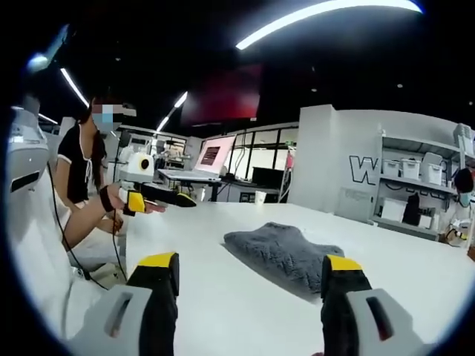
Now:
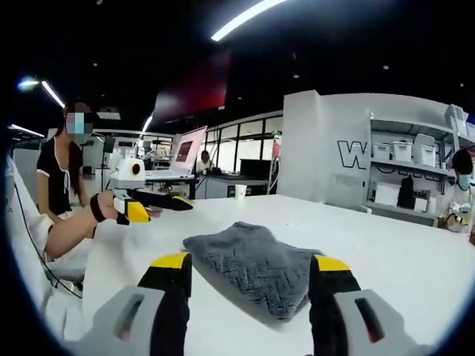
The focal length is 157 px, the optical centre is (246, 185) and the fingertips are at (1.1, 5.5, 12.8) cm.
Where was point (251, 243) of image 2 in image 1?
[287, 238]
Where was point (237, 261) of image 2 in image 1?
[281, 250]
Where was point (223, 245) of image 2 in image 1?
[262, 240]
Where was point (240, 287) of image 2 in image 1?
[286, 269]
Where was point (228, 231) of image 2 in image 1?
[262, 229]
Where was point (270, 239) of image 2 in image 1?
[300, 236]
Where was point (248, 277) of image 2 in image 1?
[292, 261]
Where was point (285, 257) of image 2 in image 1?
[314, 249]
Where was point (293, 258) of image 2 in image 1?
[320, 251]
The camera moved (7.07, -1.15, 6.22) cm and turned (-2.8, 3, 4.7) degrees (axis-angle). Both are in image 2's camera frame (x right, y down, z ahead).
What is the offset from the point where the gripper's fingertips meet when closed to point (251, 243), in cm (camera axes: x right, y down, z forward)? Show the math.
In image 1: (287, 238)
Lens distortion: too large to triangulate
Estimated depth ~ 26.3 cm
Right of the camera ~ 1.0 cm
Down from the camera ~ 10.2 cm
Offset = (right, down, depth) - fingertips = (1.0, 10.2, 26.3) - (1.1, 5.5, 12.8) = (-0.1, 4.7, 13.5) cm
Between the fingers? no
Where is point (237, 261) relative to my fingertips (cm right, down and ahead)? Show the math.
In image 1: (281, 250)
Lens distortion: too large to triangulate
Estimated depth ~ 21.1 cm
Right of the camera ~ -1.4 cm
Down from the camera ~ 11.1 cm
Offset = (right, down, depth) - fingertips = (-1.4, 11.1, 21.1) - (1.1, 5.5, 12.8) = (-2.5, 5.6, 8.3) cm
Between the fingers? no
